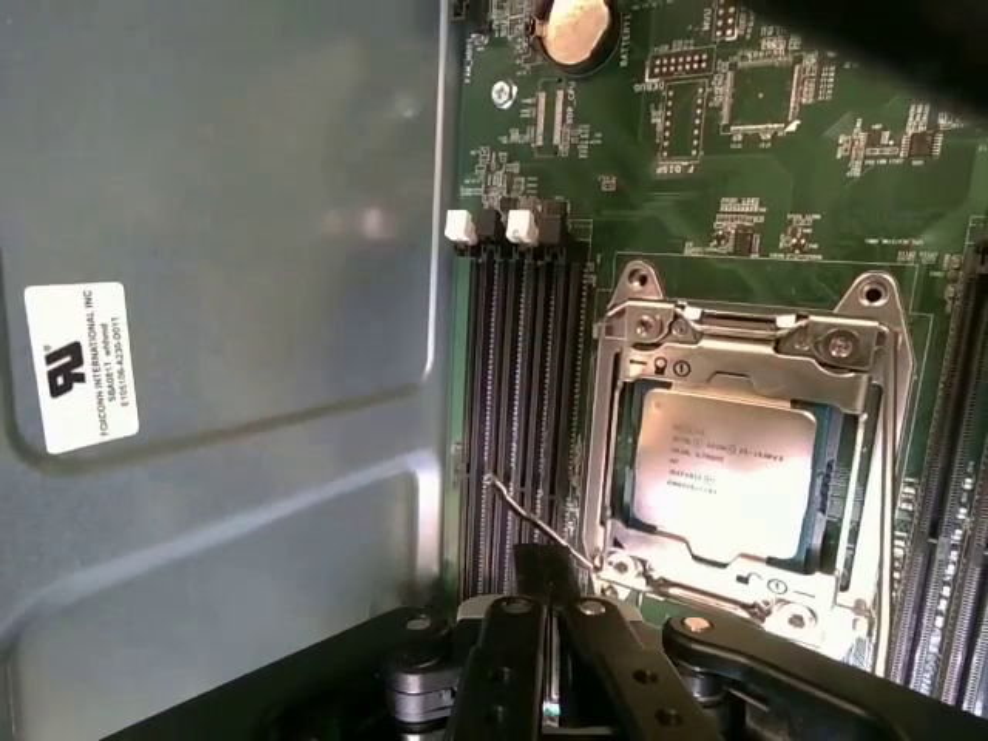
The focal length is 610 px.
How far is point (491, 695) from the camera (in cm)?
8.2
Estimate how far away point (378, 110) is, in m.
0.165
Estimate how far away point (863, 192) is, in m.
0.138
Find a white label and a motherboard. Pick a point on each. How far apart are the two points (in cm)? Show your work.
White label: at (77, 323), depth ≈ 10.9 cm
Motherboard: at (718, 230), depth ≈ 15.5 cm
Offset in the image plane ≈ 13.5 cm
Depth offset = 15.5 - 10.9 = 4.6 cm
Total distance = sqrt(offset in the image plane^2 + depth offset^2) = sqrt(13.5^2 + 4.6^2) = 14.3 cm
